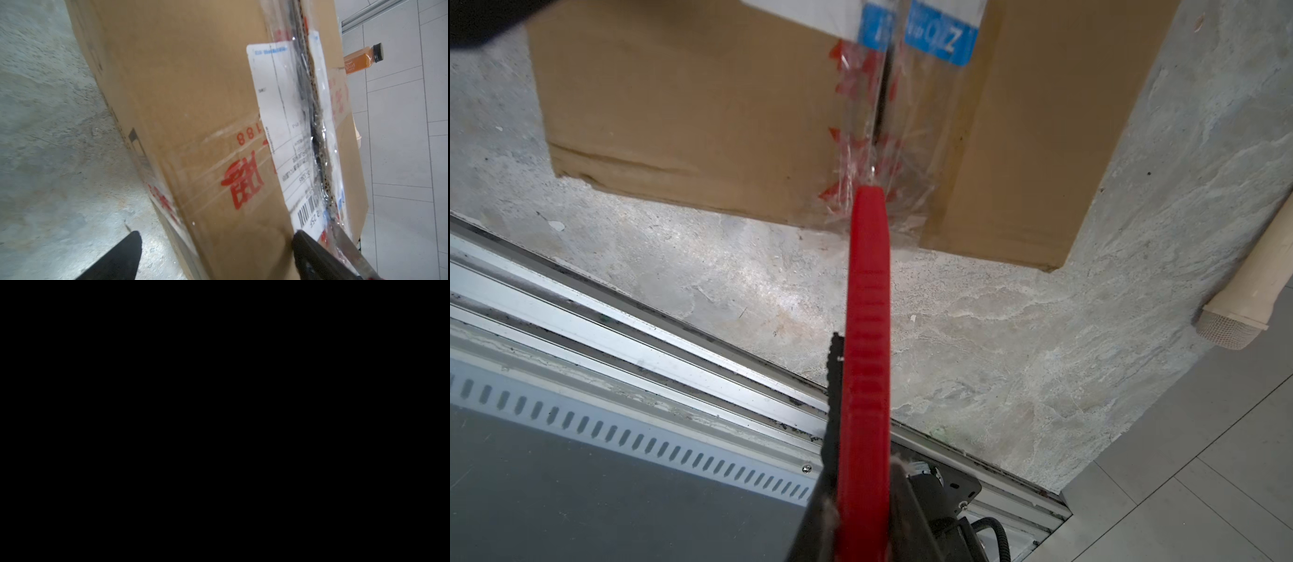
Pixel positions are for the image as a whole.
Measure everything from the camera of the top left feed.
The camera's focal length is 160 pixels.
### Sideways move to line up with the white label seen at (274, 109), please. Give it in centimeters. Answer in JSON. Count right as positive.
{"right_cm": 3.5}

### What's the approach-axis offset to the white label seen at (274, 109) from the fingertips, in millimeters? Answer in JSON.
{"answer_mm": 30}

